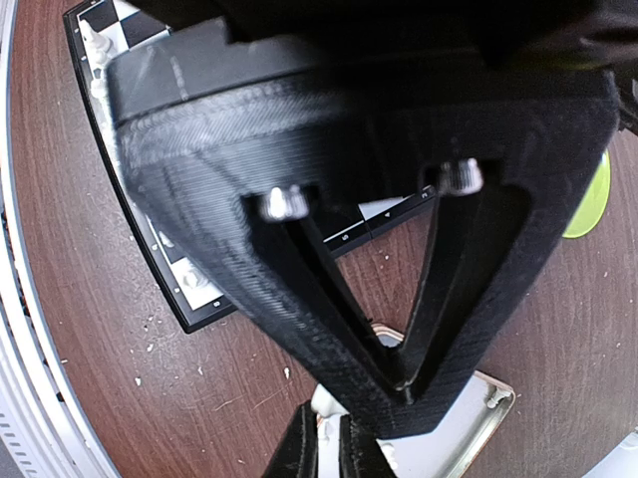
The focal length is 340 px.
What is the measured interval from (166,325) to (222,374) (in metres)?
0.055

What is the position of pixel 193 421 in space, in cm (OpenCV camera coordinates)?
(-10.2, 14.5, 22.4)

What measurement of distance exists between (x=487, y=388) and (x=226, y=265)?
1.005 feet

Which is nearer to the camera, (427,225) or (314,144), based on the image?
(314,144)

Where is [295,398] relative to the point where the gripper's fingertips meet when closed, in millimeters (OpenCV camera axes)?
(-23, 69, 145)

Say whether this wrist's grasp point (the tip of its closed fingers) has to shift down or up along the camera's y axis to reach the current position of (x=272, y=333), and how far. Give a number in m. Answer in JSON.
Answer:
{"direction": "up", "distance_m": 0.040}

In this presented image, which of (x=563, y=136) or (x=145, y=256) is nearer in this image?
(x=563, y=136)

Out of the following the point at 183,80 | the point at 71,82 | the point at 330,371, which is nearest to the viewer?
the point at 183,80

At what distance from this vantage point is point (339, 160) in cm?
3.5

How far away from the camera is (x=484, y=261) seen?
45 mm

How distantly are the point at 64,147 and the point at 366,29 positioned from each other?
27.0cm

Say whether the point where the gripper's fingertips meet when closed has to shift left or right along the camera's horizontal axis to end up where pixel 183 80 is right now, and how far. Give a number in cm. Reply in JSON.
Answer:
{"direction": "left", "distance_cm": 1.6}

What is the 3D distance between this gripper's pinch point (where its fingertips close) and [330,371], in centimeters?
4.8

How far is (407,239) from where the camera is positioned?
0.810 feet

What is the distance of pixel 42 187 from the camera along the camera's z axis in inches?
7.81

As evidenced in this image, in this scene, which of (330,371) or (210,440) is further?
(210,440)

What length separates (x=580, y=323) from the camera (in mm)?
286

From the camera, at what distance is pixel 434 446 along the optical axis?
0.259 m

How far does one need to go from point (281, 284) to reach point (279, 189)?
0.045 feet

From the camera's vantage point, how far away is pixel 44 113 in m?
0.195

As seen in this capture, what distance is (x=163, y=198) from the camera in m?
0.036

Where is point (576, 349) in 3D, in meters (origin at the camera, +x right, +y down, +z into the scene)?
(0.279, 0.125, 0.288)

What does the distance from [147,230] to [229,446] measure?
0.180 m

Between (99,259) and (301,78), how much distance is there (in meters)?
0.243

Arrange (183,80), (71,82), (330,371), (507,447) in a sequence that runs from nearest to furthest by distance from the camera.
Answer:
1. (183,80)
2. (330,371)
3. (71,82)
4. (507,447)

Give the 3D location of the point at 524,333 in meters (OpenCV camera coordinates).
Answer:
(0.189, 0.091, 0.271)

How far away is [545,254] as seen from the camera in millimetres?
41
